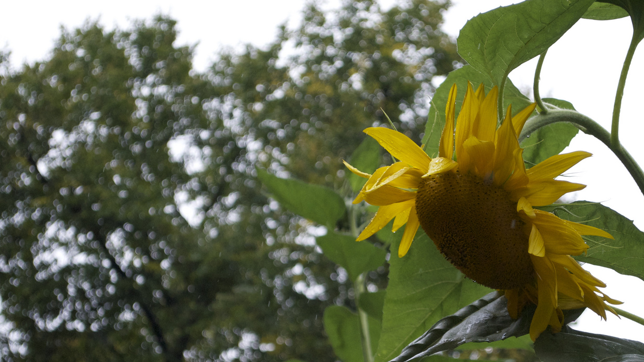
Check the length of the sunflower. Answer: 10.1 inches.
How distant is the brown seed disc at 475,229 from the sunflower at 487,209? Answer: 0.7 inches.
